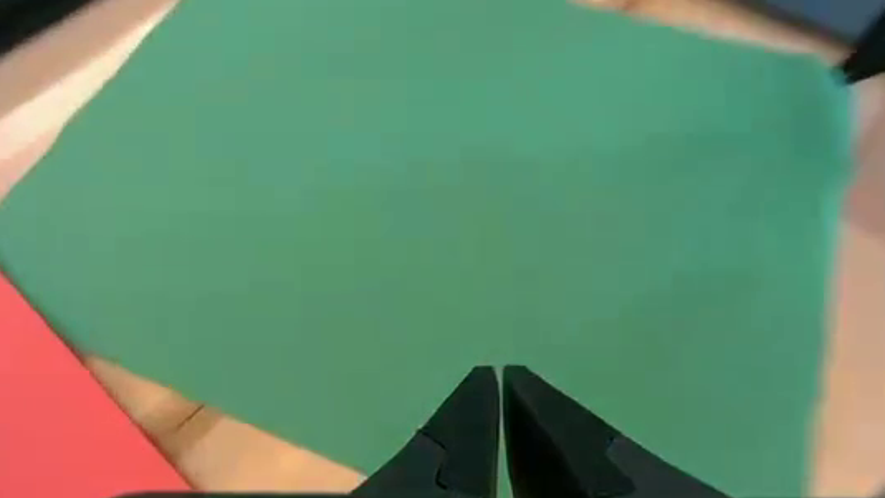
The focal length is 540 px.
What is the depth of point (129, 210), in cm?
20.9
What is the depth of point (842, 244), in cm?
20.9
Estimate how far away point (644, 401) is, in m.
0.182
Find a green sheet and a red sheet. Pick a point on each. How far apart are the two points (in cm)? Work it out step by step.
Green sheet: pixel (373, 196), depth ≈ 21.4 cm
Red sheet: pixel (23, 445), depth ≈ 17.1 cm
Offset across the image ≈ 14.0 cm
Depth offset = 21.4 − 17.1 = 4.3 cm
Total distance = √(offset across the image² + depth offset²) = √(14.0² + 4.3²) = 14.6 cm
